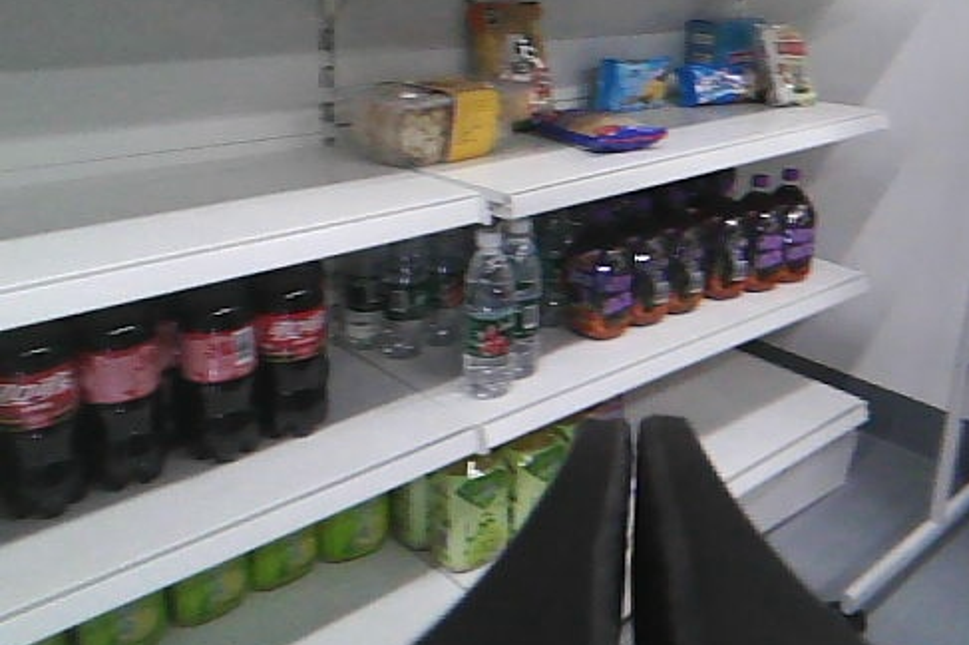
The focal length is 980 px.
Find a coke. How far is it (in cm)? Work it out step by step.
Position in the image: (289, 325)
Edge pixels: (259, 351), (325, 348)
Span in the image = √((325 - 259)² + (351 - 348)²) = 66 px
True span ≈ 7.2 cm
Depth = focal length × true span / span in the image = 980 × 7.2 / 66 = 106.9 cm
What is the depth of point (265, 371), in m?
1.131
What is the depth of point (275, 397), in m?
1.143
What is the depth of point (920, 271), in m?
1.960
